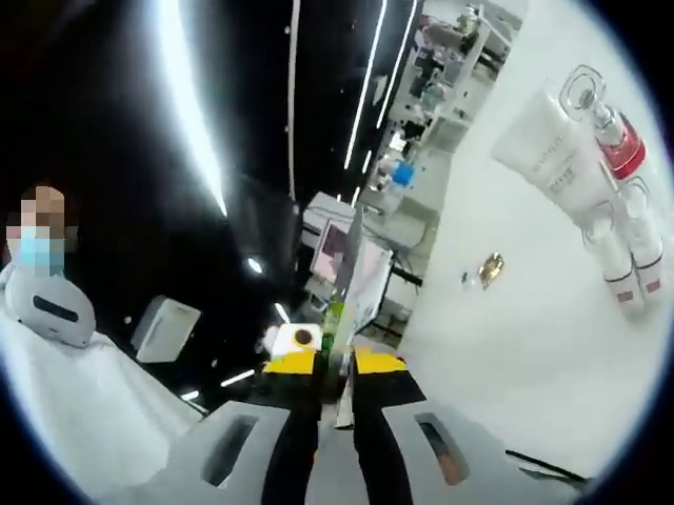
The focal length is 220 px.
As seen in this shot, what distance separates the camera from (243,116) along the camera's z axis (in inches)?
86.89

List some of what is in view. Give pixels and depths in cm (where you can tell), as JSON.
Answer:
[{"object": "large white tube", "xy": [553, 158]}, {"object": "red band", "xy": [628, 158]}, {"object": "small gold packet", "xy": [490, 269], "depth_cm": 33.7}, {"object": "white tabletop", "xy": [506, 347], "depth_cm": 20.8}]

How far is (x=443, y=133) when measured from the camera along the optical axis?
1655 mm

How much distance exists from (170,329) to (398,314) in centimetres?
258.3

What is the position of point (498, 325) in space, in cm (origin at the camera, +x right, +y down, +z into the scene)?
(23.8, 10.4, 24.7)

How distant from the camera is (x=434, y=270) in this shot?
2.076 ft

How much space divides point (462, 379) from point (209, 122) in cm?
278.5

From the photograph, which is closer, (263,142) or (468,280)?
(468,280)

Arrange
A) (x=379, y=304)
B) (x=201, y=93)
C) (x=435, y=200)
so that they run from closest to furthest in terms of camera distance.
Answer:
(x=379, y=304)
(x=201, y=93)
(x=435, y=200)

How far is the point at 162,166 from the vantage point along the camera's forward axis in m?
1.627

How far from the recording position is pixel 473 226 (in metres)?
0.487

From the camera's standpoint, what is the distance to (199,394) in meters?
2.999

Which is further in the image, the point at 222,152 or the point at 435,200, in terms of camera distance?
the point at 435,200

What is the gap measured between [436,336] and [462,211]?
0.395 metres

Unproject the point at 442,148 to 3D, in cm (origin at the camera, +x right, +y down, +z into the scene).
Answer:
(105.3, -101.9, 180.8)

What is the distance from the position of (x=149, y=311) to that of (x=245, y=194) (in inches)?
88.50

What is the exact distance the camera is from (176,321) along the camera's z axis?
2098mm

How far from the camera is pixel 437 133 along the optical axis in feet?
5.566
